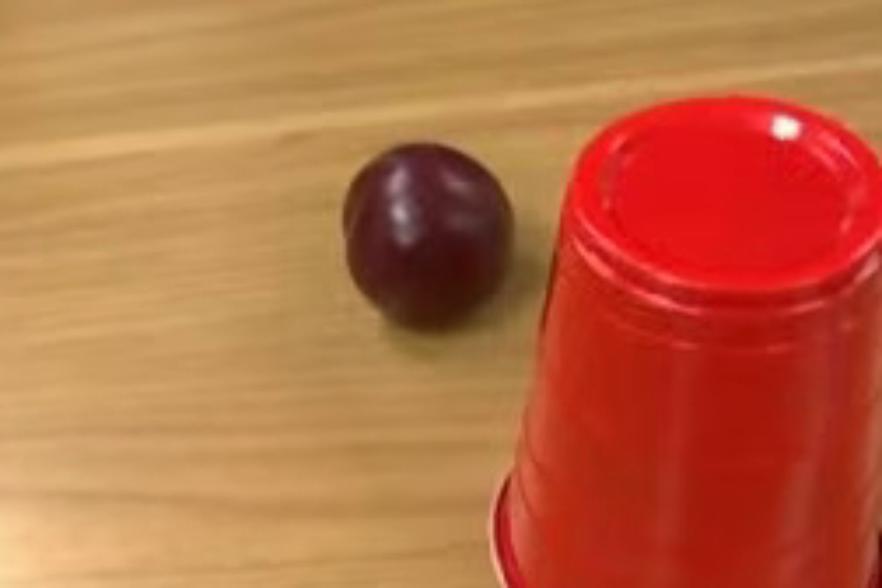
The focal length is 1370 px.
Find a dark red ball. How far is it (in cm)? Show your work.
Position in the image: (425, 208)
Opposite edges: (428, 145), (428, 327)
Apparent size = 327 - 145 = 182 px
True size ≈ 5.3 cm
Depth = focal length × true size / apparent size = 1370 × 5.3 / 182 = 39.9 cm
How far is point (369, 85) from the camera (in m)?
0.505
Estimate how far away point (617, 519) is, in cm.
29.2
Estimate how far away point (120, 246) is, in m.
0.461
